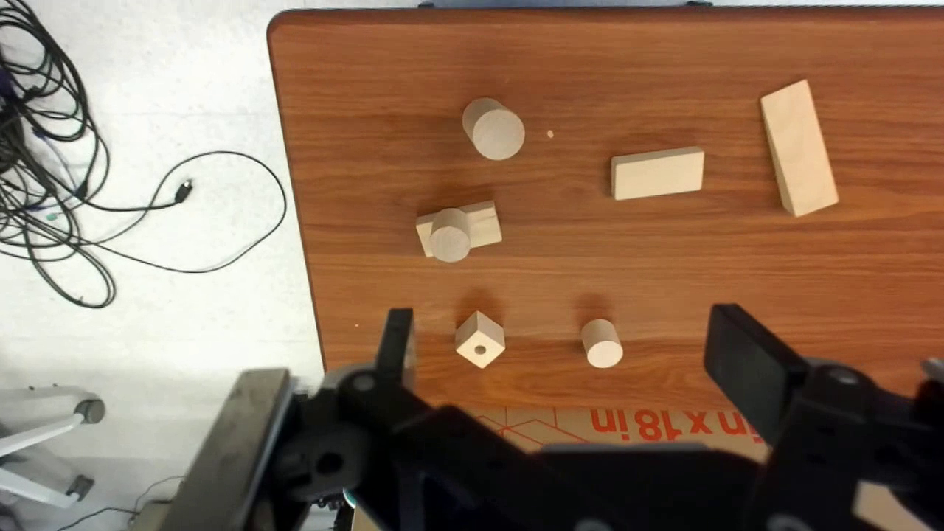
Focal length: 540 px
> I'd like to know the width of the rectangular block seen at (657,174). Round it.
3 centimetres
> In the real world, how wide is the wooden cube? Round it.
4 centimetres
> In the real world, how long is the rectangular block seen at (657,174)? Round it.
6 centimetres
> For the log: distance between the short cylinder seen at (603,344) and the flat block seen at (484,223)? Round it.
14 centimetres
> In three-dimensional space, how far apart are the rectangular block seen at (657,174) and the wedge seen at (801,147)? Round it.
10 centimetres
